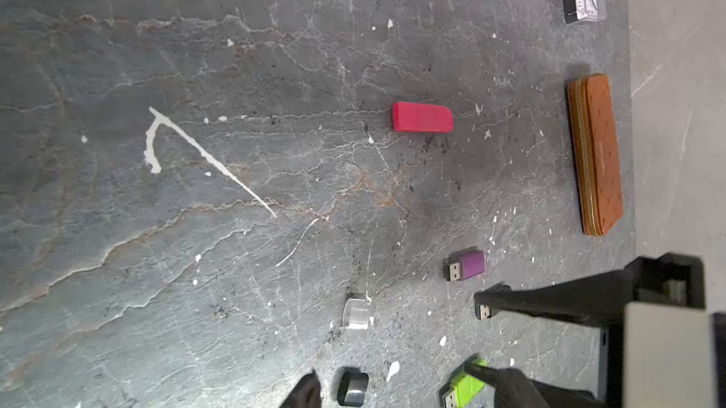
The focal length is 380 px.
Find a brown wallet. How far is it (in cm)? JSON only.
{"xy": [594, 135], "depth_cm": 46.5}
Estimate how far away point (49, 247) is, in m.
0.131
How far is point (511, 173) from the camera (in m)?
0.368
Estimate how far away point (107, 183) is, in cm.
14.3
